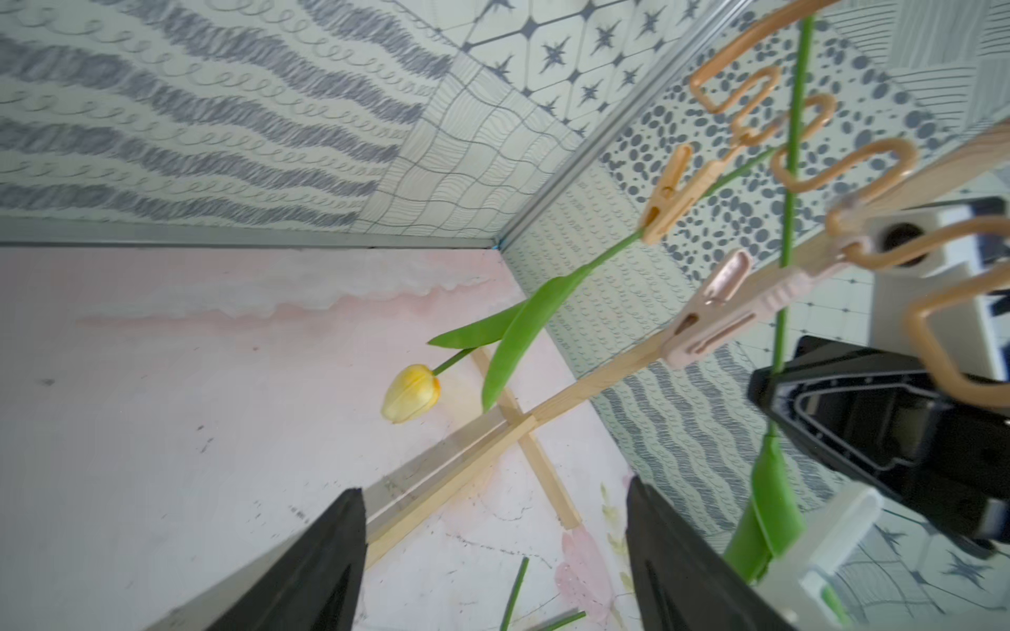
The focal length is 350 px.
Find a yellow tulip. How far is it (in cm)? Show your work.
Position in the image: (412, 395)
Edge pixels: (393, 379), (425, 412)
Size in the image = √((425 − 393)² + (412 − 379)²) = 46 px
Actual size ≈ 3.3 cm
Distance from the camera = focal length × actual size ÷ size in the image = 350 × 3.3 ÷ 46 = 25.1 cm
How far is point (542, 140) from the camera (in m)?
0.601
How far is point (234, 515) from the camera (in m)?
0.258
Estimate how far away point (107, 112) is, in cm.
25.3
